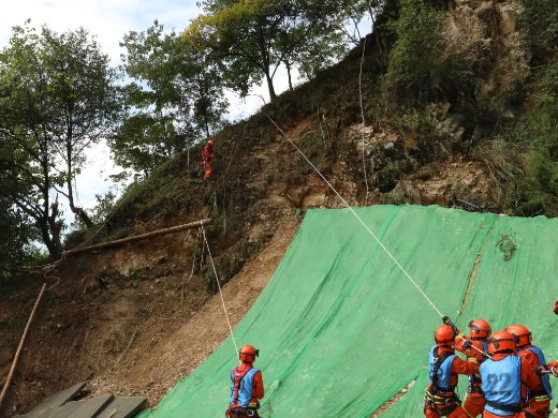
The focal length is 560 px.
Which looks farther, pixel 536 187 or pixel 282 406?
pixel 536 187

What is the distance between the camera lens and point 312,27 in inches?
642

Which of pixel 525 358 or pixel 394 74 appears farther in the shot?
pixel 394 74

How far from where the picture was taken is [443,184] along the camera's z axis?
12020 mm

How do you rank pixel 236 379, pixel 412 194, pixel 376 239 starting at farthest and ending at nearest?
pixel 412 194, pixel 376 239, pixel 236 379

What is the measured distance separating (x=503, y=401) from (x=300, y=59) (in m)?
13.7

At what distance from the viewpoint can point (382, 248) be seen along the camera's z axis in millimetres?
9148

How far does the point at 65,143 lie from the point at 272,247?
702cm

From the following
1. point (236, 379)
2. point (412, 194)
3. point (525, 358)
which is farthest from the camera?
point (412, 194)

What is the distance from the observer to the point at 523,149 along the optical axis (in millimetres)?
11641

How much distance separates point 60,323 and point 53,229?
3.36m

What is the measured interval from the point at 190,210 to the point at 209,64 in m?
5.29

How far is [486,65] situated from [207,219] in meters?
7.40

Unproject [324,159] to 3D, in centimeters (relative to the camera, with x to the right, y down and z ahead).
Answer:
(110, -119, 1367)

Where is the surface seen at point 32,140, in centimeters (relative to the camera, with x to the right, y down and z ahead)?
(-641, -176, 1461)

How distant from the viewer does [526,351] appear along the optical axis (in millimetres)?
4677

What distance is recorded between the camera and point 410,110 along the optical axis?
1352cm

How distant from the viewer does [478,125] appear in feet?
42.5

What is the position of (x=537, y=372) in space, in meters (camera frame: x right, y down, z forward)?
(2.11, 1.34, 4.55)

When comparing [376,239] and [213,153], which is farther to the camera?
[213,153]

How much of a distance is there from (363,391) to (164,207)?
875 centimetres

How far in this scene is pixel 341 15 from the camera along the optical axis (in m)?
16.3

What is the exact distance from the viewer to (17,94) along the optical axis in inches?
541
